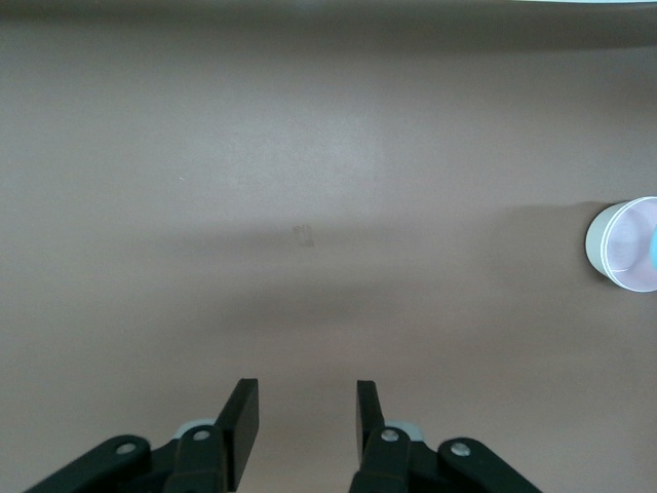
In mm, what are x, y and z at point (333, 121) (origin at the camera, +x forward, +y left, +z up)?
(477, -2, 155)

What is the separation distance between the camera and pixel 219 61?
0.46 m

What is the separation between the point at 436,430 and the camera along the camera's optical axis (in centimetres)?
54.9

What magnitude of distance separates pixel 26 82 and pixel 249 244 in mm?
305

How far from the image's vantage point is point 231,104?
464mm

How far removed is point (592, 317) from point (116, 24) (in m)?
0.70

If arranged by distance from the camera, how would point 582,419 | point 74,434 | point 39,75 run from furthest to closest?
point 582,419 → point 74,434 → point 39,75

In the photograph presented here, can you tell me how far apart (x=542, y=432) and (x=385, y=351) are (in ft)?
0.87

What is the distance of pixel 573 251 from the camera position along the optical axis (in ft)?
1.73

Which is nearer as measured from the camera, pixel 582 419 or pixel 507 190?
pixel 507 190

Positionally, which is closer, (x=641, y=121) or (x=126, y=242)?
(x=126, y=242)

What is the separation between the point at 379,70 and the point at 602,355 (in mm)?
493

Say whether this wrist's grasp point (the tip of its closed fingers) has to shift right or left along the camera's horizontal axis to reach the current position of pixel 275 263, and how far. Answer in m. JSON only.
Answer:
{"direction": "left", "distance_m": 0.059}

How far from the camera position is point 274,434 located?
530 millimetres

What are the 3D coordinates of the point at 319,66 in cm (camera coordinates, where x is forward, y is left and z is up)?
(46.6, 1.4, 21.7)

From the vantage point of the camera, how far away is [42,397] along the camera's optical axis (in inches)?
19.55

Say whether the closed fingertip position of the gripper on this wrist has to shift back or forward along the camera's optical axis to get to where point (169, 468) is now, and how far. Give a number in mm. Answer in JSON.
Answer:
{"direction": "back", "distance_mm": 59}

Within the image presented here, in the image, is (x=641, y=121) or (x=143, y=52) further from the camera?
(x=641, y=121)

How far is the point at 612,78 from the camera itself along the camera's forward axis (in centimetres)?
49.7

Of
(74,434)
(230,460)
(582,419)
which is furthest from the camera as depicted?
(582,419)

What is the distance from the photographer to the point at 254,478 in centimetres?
53.7

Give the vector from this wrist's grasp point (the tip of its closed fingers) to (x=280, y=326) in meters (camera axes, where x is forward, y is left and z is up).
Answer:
(0.344, 0.055, -0.034)

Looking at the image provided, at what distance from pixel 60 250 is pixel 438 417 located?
53.2cm

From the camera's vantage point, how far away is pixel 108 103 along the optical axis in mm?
452

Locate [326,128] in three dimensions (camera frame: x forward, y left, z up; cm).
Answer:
(47.8, 0.6, 14.7)

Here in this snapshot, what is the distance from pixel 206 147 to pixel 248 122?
2.27 inches

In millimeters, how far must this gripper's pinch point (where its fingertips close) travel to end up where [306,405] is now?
391
